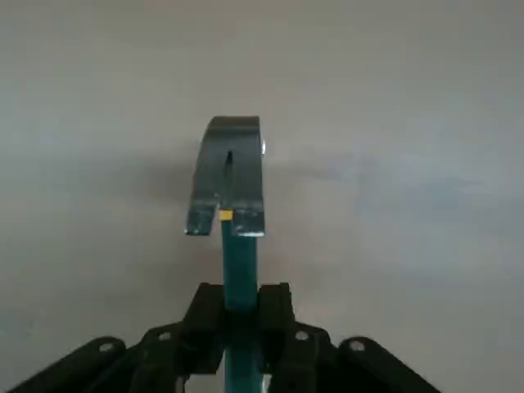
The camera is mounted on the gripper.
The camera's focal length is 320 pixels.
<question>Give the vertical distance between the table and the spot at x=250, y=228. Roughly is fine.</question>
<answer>145 millimeters</answer>
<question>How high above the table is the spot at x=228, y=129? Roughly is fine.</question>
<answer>123 millimeters</answer>
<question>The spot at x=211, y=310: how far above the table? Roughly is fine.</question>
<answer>135 millimeters</answer>
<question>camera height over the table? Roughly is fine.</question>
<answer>247 millimeters</answer>
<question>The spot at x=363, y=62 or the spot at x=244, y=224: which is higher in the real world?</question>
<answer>the spot at x=244, y=224</answer>
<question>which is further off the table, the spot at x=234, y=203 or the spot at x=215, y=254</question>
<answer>the spot at x=234, y=203</answer>
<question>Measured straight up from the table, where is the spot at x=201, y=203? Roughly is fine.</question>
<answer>147 millimeters</answer>
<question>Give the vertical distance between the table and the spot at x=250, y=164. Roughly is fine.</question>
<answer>135 millimeters</answer>
